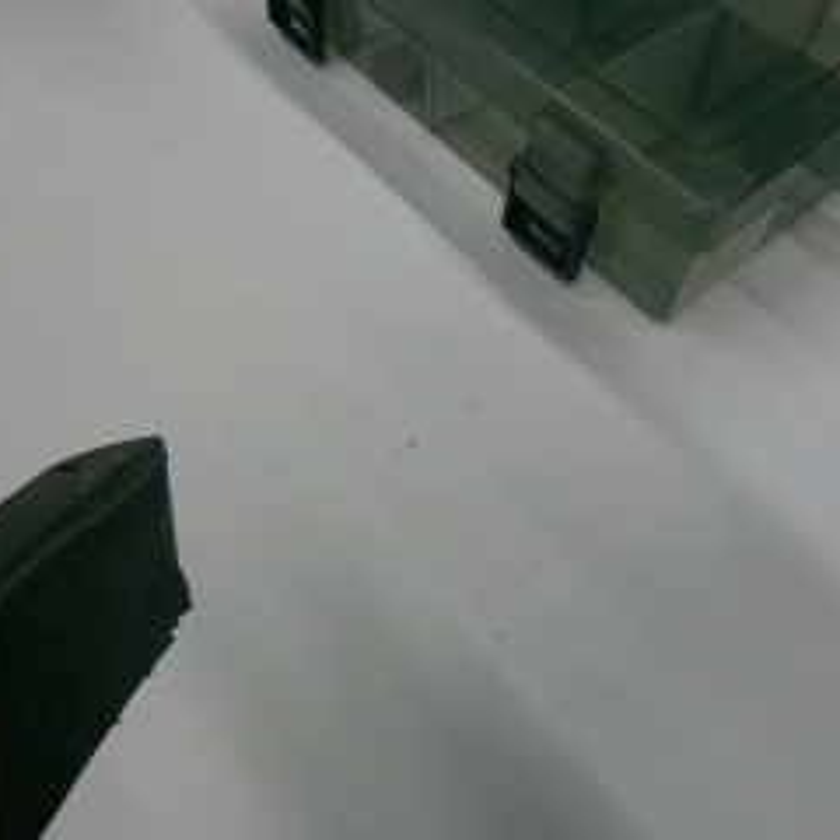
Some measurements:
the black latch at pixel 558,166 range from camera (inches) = 7
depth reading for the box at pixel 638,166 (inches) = 7
